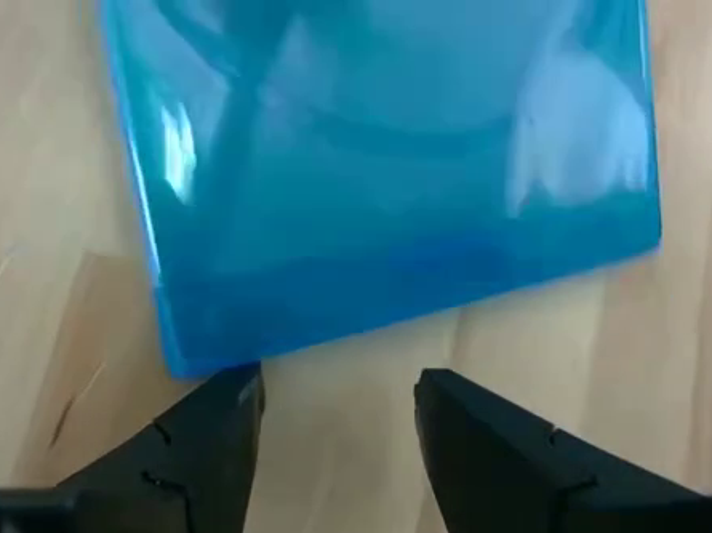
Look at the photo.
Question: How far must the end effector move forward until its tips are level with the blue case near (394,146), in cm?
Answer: Around 1.1 cm.

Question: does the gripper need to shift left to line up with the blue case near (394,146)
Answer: No.

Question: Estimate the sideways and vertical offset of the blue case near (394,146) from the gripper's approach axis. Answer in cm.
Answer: 1.1 cm right; 4.8 cm up.

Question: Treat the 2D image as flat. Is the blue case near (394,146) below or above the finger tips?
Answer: Above.

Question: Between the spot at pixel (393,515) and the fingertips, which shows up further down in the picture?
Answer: The spot at pixel (393,515).

